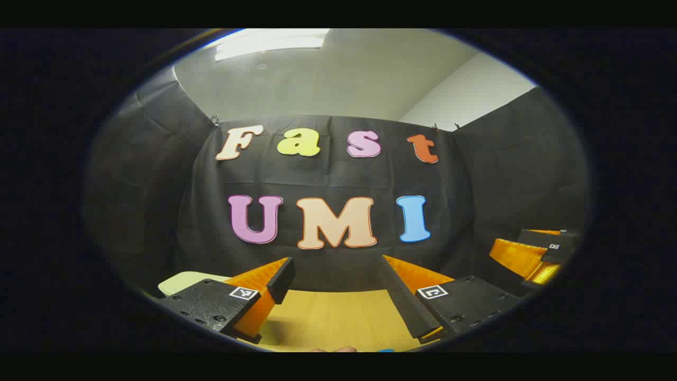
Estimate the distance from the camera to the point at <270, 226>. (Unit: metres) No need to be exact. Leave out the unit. 0.70
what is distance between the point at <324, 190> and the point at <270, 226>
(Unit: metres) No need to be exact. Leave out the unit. 0.32
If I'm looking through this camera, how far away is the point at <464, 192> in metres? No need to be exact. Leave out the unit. 0.72
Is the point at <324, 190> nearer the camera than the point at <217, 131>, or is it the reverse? point at <324, 190>
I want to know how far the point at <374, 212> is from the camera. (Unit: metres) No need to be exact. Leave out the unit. 0.74
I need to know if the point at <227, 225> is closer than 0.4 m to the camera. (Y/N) N
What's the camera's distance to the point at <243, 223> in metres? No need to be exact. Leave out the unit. 0.70
